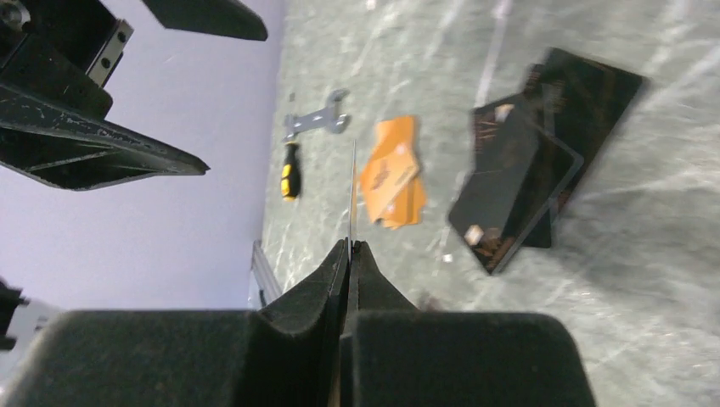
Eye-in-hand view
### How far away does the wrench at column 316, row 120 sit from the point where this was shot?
Its depth is about 472 millimetres.

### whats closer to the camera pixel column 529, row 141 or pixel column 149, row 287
Pixel column 529, row 141 sits closer.

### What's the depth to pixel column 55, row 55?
183 millimetres, roughly.

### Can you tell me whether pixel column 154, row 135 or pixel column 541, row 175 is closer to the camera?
Going with pixel column 541, row 175.

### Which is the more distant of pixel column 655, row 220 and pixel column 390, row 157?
pixel column 390, row 157

